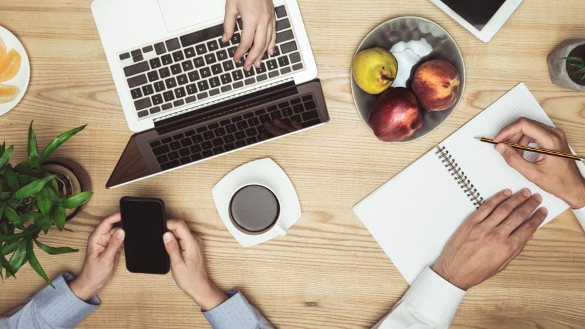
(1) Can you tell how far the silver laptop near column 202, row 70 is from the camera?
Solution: It's 82.6 centimeters away.
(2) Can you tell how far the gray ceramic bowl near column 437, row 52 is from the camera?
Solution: It's 82.1 centimeters away.
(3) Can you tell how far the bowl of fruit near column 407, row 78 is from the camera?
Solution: It's 83.1 centimeters away.
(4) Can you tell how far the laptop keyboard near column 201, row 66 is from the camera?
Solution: It's 82.7 centimeters away.
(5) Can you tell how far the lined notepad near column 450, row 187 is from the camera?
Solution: It's 85.2 centimeters away.
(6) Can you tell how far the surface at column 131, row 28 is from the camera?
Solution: It's 83.4 centimeters away.
